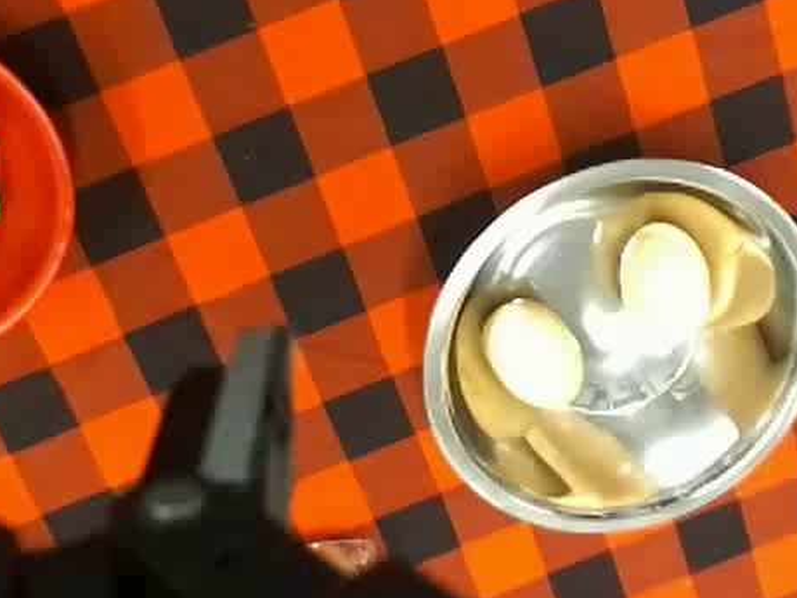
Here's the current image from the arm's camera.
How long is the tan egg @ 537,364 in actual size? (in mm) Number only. 62
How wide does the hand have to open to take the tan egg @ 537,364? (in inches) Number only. 1.8
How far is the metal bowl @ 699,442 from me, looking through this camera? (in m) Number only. 0.702
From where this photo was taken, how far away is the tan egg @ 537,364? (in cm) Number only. 65.9
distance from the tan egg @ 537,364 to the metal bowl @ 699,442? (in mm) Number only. 113
